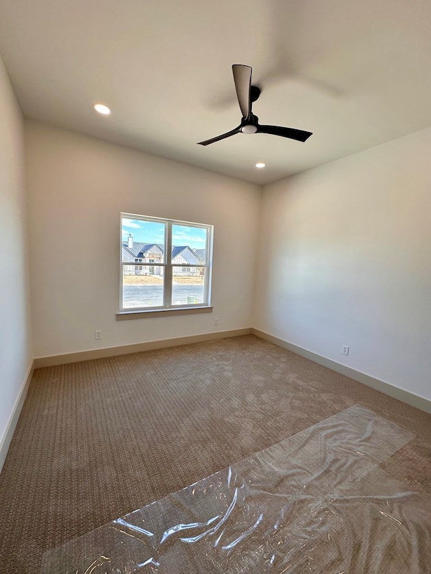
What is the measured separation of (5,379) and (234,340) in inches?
123

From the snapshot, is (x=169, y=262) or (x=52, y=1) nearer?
(x=52, y=1)

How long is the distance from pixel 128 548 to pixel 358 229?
349cm

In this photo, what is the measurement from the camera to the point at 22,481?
1.46 meters

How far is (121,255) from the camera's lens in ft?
10.9

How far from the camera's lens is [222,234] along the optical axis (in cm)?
410

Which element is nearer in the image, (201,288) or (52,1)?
(52,1)

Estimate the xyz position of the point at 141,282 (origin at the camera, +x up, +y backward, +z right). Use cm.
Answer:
(6, -357, -110)

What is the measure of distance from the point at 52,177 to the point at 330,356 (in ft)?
13.7

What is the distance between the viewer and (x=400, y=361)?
8.64ft

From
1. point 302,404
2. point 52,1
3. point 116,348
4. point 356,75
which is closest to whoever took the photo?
point 52,1

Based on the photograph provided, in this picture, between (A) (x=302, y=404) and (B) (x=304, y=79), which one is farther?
(A) (x=302, y=404)

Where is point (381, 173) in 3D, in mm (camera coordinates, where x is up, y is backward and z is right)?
(1307, -2736, 1907)

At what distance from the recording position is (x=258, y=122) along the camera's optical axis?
2453 mm

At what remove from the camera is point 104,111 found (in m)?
2.36

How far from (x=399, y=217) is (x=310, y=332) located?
6.07 ft

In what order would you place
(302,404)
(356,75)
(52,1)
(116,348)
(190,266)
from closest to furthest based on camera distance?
(52,1)
(356,75)
(302,404)
(116,348)
(190,266)

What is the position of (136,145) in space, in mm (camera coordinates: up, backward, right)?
(1827, -3062, -1017)

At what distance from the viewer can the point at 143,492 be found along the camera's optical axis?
1439 mm

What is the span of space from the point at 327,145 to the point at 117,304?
11.0ft

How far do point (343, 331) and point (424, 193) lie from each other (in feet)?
5.78

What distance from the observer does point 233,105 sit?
2.17 metres

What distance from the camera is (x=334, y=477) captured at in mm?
1597
